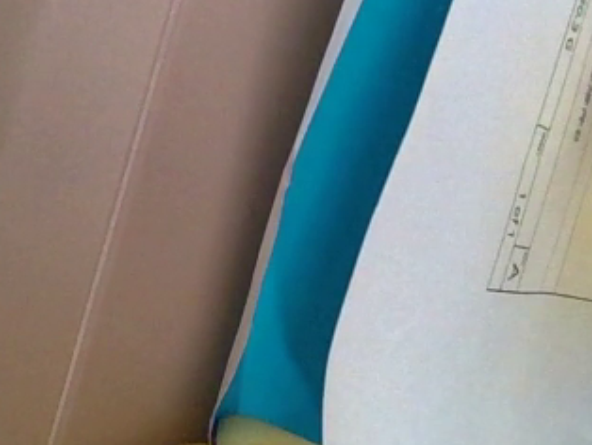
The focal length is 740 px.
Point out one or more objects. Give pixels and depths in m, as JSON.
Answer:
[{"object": "teal sheet", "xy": [383, 110], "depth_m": 0.099}]

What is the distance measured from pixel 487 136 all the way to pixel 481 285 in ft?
0.08

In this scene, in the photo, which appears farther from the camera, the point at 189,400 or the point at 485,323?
the point at 485,323

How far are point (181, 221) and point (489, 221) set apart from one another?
0.05 meters

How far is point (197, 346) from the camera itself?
0.09 metres

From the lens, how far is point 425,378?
0.12 metres

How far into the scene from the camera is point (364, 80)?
0.314ft

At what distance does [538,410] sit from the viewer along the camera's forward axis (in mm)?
138

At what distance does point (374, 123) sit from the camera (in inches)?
3.87

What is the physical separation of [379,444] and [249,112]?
54mm

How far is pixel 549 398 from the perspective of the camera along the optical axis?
0.14 metres

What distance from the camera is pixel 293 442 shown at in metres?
0.08

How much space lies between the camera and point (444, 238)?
0.366 feet

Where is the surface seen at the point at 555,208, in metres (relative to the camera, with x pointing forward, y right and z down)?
(0.128, 0.042, -0.003)

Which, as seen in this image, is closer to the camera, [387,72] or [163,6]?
[163,6]

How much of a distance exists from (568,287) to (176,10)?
8.9 cm

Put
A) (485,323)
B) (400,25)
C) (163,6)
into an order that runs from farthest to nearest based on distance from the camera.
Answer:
(485,323)
(400,25)
(163,6)

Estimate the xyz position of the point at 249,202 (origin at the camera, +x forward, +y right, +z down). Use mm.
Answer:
(91, -6, -2)
